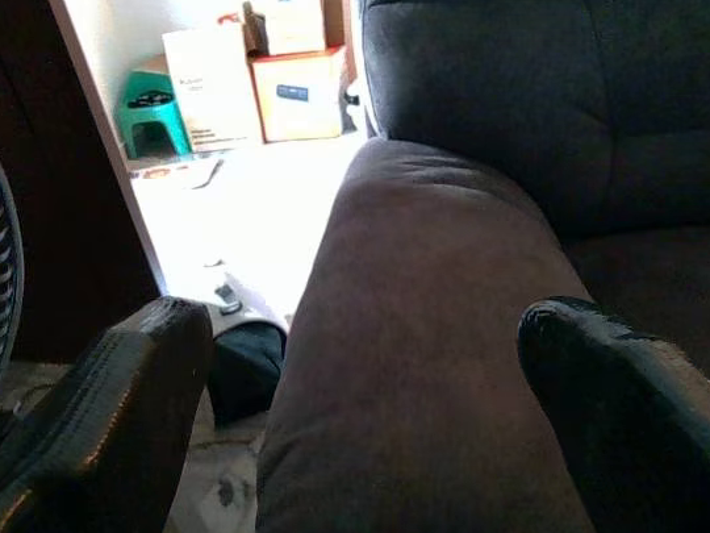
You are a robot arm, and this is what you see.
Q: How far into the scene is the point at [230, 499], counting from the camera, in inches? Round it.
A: 36 in.
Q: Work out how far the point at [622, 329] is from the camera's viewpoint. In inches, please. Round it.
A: 3 in.
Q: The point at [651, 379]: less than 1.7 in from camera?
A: No.
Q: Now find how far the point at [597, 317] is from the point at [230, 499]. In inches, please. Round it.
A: 38 in.
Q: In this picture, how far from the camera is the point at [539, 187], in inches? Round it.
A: 27 in.
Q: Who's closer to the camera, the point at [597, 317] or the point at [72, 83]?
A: The point at [597, 317].
